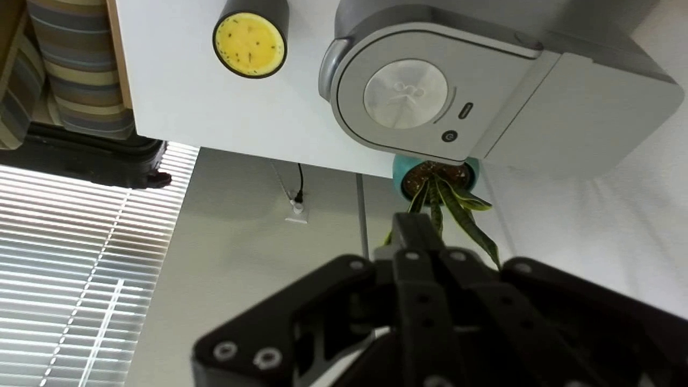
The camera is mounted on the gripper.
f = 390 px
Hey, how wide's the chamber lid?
Probably around 6.2 cm.
